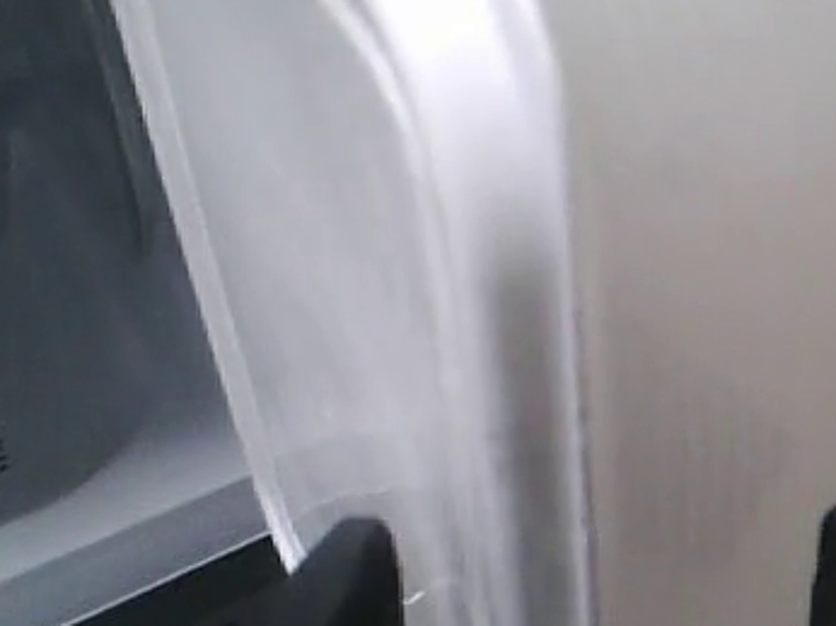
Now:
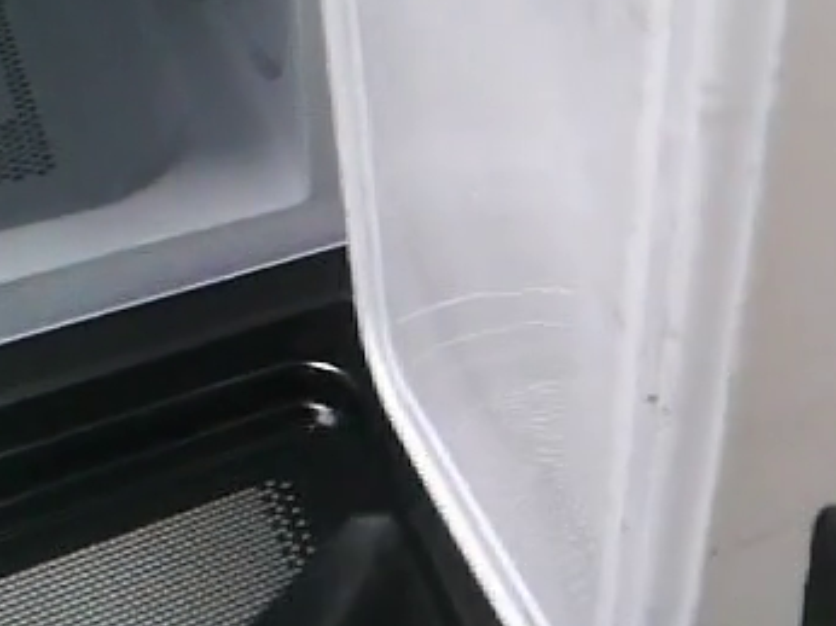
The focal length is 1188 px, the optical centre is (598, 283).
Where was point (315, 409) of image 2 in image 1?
out of view
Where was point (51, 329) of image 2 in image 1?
out of view
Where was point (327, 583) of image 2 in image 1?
on the gripper
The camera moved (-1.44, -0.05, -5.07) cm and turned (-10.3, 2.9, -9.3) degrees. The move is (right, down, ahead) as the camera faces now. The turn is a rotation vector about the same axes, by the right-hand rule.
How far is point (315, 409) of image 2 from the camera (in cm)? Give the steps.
Match in image 1: out of view, so can't triangulate
Estimated depth ≈ 34.6 cm
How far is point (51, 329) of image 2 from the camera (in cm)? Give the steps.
Match in image 1: out of view, so can't triangulate
Estimated depth ≈ 34.2 cm
